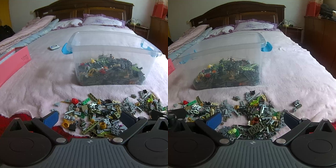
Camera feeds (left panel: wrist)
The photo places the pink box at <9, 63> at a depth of 382 millimetres.
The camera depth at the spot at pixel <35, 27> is 1106 millimetres.
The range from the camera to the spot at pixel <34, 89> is 324 millimetres.
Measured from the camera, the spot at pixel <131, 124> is 95 millimetres away.
